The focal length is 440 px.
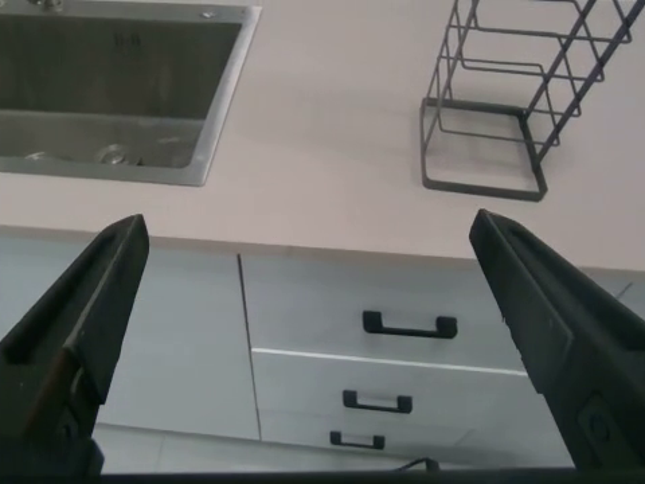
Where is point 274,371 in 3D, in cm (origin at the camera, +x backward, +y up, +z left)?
(-60.4, -18.1, 6.7)

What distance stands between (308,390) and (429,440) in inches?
10.84

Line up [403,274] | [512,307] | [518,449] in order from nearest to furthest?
[512,307]
[403,274]
[518,449]

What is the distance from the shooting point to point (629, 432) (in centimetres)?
7.6

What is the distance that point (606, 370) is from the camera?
81mm

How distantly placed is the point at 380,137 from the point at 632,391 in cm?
42.9

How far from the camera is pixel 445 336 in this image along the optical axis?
49.7cm

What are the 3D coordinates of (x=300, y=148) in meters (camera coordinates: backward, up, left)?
(-0.462, 0.098, 0.024)

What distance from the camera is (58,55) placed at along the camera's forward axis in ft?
2.22

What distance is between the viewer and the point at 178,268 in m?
0.41

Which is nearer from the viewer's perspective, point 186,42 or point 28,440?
point 28,440

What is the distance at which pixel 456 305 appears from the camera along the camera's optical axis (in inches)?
17.99

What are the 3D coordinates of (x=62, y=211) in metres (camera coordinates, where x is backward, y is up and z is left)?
(-0.380, 0.028, 0.239)

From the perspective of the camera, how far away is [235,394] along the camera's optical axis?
0.68 m

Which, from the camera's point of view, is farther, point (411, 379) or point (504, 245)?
point (411, 379)

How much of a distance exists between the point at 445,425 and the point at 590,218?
436 mm

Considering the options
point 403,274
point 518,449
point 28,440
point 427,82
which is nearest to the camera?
point 28,440

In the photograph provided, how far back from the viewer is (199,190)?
16.31 inches

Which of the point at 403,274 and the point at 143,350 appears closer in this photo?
the point at 403,274

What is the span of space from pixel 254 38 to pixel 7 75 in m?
0.46

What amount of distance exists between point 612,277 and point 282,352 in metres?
0.36

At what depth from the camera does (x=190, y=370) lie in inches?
24.15

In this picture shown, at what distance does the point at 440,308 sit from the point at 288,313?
0.523ft
